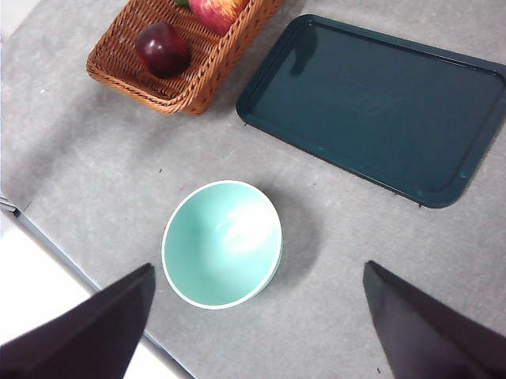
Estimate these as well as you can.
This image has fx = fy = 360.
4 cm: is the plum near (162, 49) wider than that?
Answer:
yes
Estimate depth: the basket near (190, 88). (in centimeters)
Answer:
40.1
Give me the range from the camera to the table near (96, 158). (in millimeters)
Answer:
493
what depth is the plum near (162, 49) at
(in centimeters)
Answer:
44.7
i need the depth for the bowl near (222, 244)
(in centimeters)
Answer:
38.7
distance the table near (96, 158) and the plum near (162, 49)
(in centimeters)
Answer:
17.5
